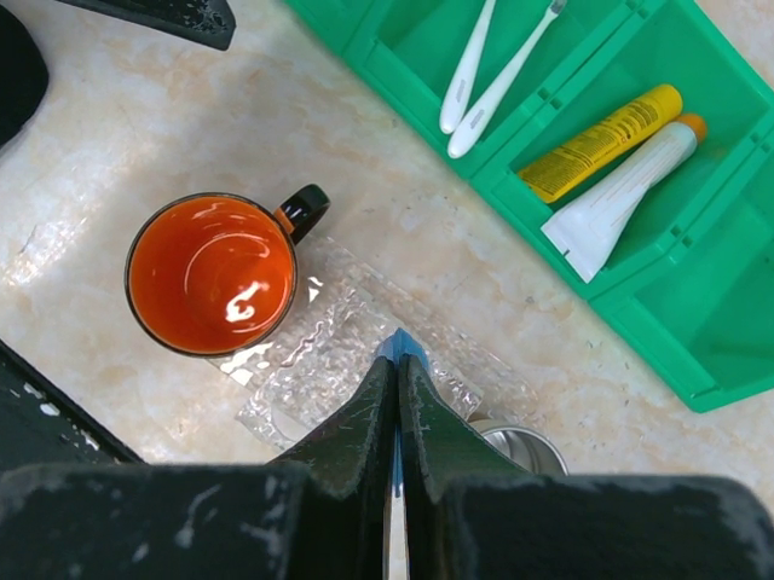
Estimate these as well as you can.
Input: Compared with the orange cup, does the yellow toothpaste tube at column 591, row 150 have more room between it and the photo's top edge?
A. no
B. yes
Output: A. no
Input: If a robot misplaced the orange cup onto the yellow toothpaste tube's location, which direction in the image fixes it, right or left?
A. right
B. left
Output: B. left
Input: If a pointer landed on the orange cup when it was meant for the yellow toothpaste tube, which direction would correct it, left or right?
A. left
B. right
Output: B. right
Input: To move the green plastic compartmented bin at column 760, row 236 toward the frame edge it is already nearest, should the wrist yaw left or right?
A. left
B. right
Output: A. left
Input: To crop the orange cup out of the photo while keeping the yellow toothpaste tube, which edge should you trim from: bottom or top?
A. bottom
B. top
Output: A. bottom
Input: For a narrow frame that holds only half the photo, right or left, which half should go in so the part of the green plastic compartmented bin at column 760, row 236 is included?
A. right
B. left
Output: A. right
